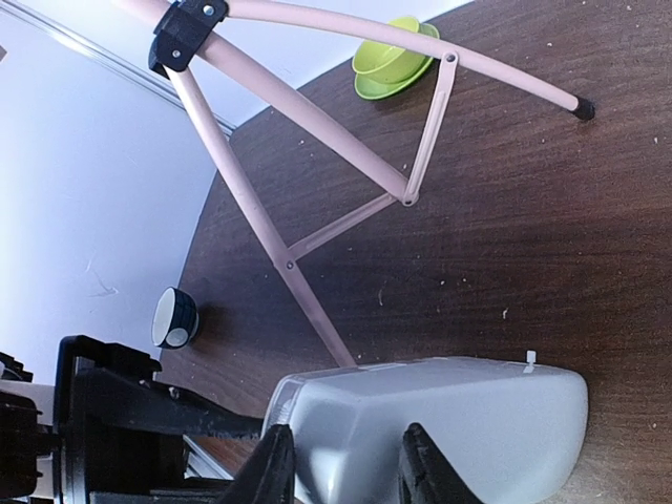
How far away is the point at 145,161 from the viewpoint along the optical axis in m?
0.772

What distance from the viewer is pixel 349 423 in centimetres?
8.7

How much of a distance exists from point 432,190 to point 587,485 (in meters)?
0.300

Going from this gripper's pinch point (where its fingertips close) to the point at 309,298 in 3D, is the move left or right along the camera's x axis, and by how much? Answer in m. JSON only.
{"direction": "left", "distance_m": 0.025}

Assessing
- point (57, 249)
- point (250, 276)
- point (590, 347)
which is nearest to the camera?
point (590, 347)

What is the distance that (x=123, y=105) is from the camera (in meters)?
0.727

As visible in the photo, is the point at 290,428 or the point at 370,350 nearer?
the point at 290,428

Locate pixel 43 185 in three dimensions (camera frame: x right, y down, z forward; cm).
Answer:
(-65.5, -14.2, 58.5)

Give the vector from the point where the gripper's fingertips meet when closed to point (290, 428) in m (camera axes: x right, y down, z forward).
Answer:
(-0.017, -0.001, 0.006)

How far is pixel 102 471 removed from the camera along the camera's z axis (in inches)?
4.04

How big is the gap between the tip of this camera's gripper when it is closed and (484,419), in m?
0.056

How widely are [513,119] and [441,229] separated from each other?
13.6 cm

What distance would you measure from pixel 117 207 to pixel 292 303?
562mm

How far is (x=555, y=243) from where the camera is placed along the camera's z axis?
0.807ft

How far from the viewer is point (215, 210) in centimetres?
74.9

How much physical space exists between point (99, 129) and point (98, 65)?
181 millimetres

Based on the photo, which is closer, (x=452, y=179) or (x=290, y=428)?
(x=290, y=428)

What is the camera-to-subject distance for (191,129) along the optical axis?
86.5cm

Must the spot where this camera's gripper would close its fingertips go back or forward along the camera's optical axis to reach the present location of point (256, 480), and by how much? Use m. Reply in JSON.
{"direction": "back", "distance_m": 0.029}

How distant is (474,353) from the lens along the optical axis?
263 millimetres

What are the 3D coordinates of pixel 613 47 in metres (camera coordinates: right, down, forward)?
(0.275, -0.203, 0.245)

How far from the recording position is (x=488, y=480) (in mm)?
117

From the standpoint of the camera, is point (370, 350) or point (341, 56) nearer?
point (370, 350)

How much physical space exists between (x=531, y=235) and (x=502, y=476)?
198mm

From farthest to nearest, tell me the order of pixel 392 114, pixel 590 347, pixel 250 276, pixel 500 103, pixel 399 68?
1. pixel 250 276
2. pixel 392 114
3. pixel 399 68
4. pixel 500 103
5. pixel 590 347

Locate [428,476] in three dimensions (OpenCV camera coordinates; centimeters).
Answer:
(1.9, 4.8, 6.4)

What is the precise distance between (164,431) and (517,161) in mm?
329
